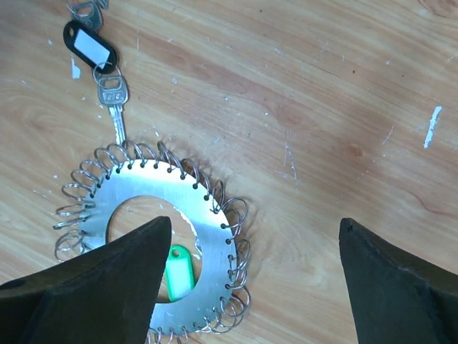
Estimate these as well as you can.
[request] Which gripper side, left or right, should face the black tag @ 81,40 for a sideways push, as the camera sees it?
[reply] Left.
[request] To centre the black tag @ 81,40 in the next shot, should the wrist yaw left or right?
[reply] Left.
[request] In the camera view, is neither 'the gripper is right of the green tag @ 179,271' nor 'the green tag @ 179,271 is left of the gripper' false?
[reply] Yes.
